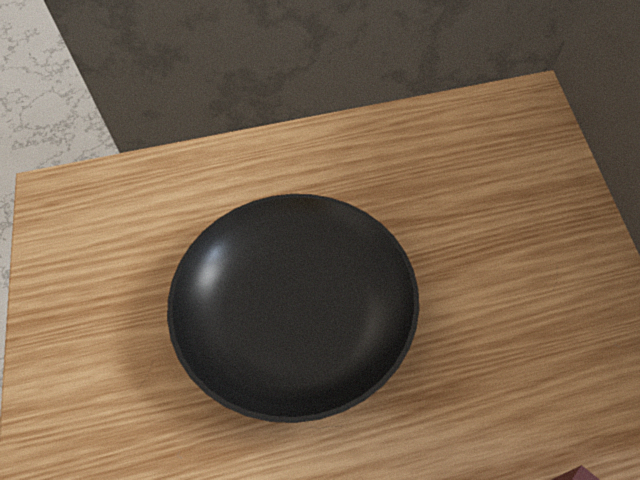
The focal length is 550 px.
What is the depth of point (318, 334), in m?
0.324
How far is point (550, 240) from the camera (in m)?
0.359
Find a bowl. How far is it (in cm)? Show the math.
Location: (293, 308)
Edge pixels: (167, 308), (419, 308)
Apparent size = 419 − 167 = 252 px
True size ≈ 14.2 cm
Distance from the camera = focal length × true size ÷ apparent size = 550 × 14.2 ÷ 252 = 31.0 cm
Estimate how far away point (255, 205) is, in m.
0.348
